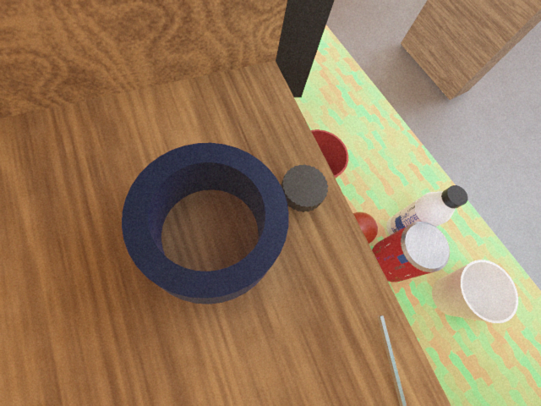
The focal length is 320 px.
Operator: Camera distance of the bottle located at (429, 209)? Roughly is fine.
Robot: About 466 millimetres
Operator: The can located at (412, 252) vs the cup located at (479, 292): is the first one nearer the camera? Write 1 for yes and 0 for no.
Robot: 1
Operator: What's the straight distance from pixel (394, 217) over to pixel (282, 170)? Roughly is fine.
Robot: About 344 millimetres
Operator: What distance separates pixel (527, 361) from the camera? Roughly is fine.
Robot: About 524 millimetres
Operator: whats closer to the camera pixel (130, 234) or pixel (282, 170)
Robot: Pixel (130, 234)
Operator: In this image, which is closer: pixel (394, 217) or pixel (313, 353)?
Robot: Pixel (313, 353)
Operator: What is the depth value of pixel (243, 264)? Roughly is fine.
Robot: About 202 millimetres
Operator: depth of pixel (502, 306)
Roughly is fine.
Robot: About 478 millimetres
